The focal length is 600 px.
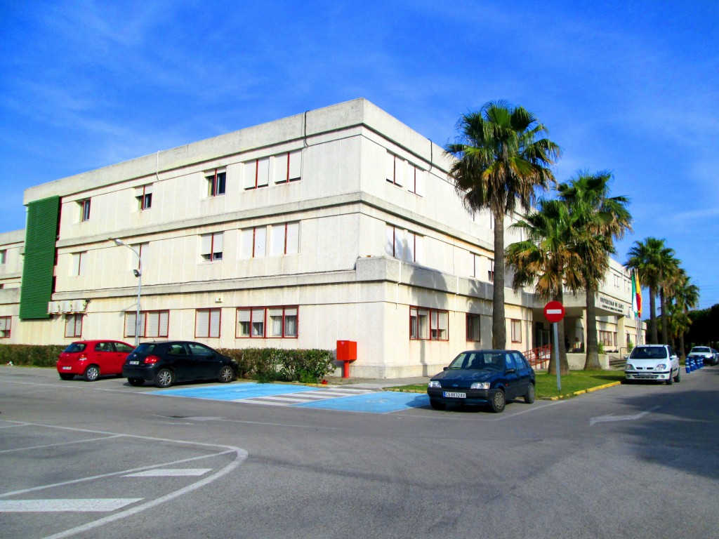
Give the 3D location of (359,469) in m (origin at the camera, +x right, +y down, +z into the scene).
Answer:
(0.00, 2.58, 7.65)

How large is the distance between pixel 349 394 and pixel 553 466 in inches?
480

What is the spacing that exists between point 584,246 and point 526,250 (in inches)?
108

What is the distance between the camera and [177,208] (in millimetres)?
33031

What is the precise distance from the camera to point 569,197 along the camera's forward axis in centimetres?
3150

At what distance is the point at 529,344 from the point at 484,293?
852 centimetres

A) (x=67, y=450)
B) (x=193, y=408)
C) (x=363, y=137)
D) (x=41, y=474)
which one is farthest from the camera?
(x=363, y=137)

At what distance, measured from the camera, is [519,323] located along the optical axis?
3912cm

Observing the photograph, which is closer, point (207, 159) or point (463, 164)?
point (463, 164)

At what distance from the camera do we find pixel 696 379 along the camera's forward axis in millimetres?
30219

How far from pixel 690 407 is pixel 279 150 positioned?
20652mm

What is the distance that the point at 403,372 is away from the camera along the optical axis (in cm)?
2544

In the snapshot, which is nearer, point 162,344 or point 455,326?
point 162,344

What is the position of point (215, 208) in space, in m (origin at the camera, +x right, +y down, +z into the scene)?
(-7.54, -3.19, 31.27)

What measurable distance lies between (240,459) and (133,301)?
92.5ft

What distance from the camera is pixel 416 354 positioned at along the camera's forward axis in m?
27.2

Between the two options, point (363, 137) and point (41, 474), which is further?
point (363, 137)

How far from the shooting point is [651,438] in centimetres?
1050

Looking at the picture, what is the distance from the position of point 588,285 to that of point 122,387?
72.2 feet

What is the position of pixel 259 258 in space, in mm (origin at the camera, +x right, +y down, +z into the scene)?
(-4882, -531, 29062)

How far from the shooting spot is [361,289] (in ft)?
83.4

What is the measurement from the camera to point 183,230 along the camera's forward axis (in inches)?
1277

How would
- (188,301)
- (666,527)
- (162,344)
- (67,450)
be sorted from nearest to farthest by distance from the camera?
1. (666,527)
2. (67,450)
3. (162,344)
4. (188,301)
